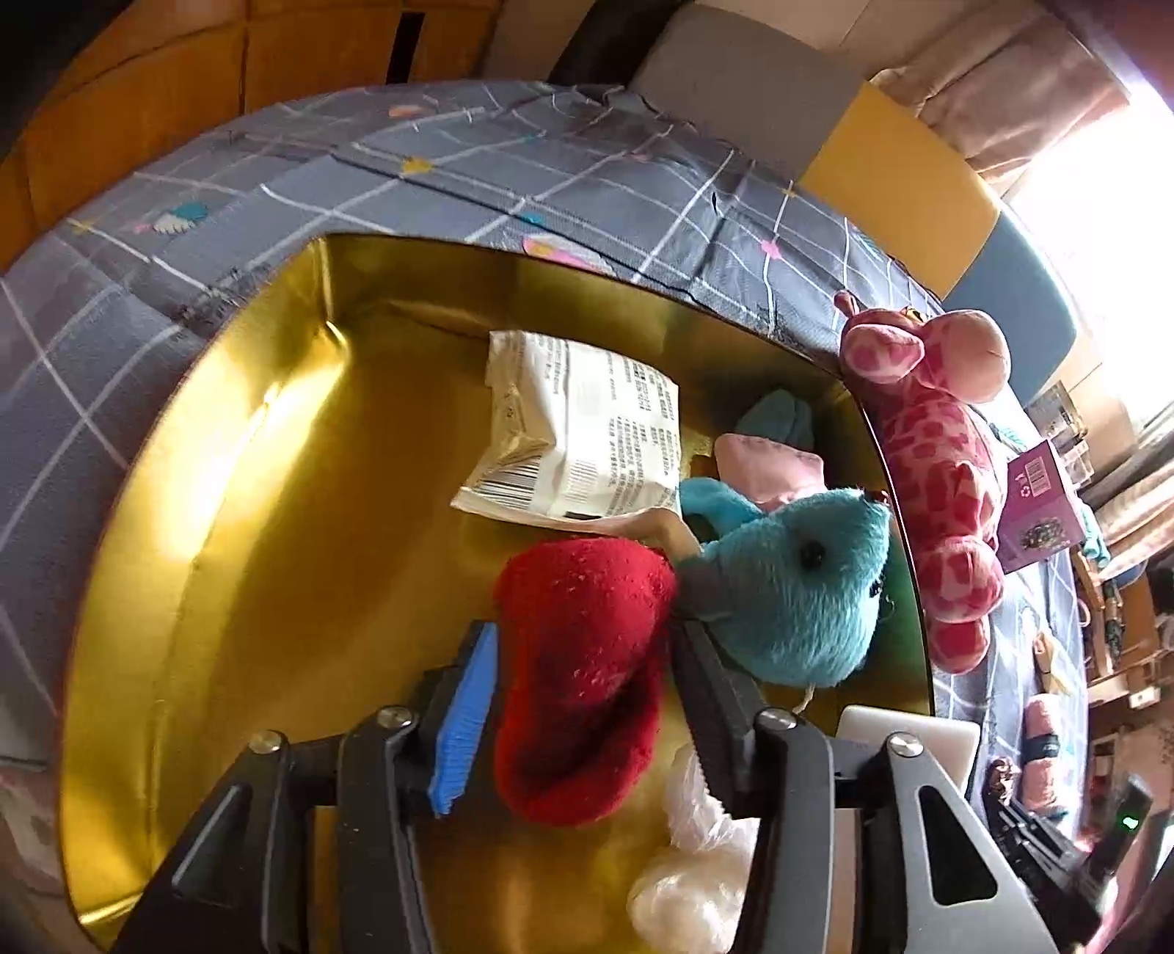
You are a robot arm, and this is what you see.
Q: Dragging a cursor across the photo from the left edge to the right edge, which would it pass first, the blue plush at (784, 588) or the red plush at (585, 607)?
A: the red plush
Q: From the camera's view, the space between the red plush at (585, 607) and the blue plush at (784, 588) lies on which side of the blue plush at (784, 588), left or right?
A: left
